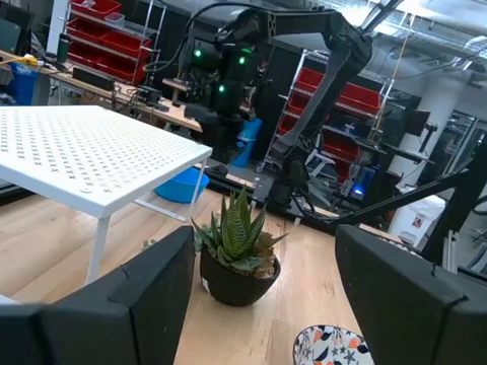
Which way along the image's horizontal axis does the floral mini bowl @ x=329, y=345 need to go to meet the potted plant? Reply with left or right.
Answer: left
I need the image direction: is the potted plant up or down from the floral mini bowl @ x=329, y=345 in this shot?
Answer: up
